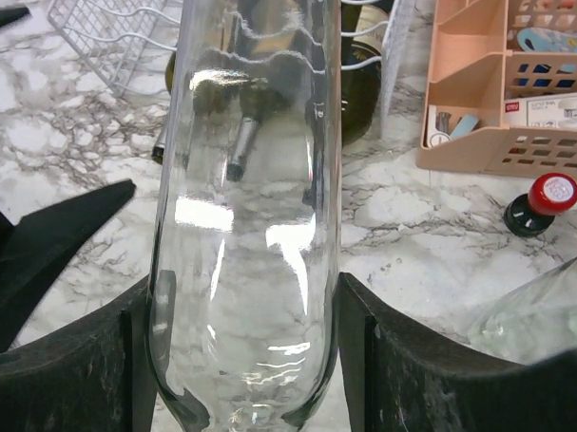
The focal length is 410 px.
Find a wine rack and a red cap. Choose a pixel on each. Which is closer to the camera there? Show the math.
Wine rack: pixel (119, 31), depth ~ 62.7 cm
Red cap: pixel (552, 197), depth ~ 34.6 cm
Comparison: 34.6 < 62.7
Answer: red cap
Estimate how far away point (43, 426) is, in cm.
6.5
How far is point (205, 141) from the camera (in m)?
0.137
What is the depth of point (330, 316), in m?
0.127
